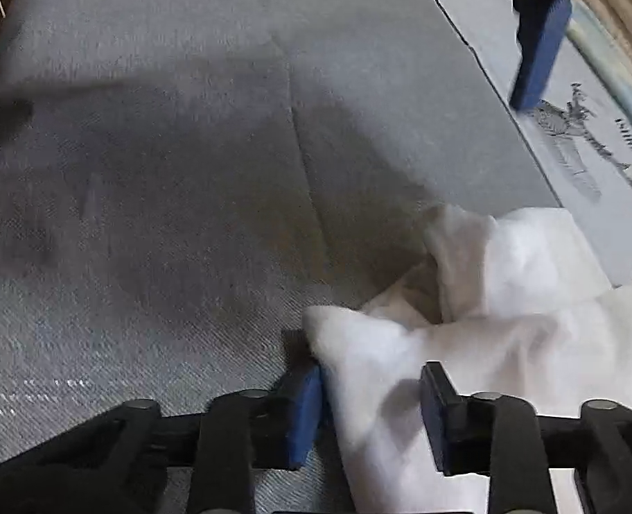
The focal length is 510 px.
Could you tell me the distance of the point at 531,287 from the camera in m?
0.215

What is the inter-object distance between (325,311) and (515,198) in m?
0.194

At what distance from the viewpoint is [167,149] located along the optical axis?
0.627ft

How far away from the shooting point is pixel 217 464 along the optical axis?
0.073m

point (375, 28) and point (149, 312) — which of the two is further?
point (375, 28)

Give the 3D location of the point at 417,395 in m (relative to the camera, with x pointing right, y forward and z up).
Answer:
(0.029, 0.145, -0.040)

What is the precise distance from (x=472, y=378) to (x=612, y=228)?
0.853ft

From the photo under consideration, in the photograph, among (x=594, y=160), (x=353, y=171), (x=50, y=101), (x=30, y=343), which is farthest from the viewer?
(x=594, y=160)

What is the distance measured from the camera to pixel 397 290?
0.205 m

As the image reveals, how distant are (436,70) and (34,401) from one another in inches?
12.85

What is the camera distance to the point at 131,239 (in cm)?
16.5

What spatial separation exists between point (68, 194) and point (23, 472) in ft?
0.385

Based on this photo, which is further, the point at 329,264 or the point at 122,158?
the point at 329,264

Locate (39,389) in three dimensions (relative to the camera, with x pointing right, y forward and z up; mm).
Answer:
(-77, 125, -36)

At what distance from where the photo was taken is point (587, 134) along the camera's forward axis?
442 mm

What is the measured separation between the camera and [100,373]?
0.448 feet

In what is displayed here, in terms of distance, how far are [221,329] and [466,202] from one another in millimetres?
163

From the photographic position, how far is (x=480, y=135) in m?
0.325

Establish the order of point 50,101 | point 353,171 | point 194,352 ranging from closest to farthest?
point 194,352 → point 50,101 → point 353,171

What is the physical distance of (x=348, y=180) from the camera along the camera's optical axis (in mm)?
234

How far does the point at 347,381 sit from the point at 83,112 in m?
0.138

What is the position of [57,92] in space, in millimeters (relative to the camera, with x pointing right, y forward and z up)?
(-103, 179, 63)

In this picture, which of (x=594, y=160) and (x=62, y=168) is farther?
(x=594, y=160)
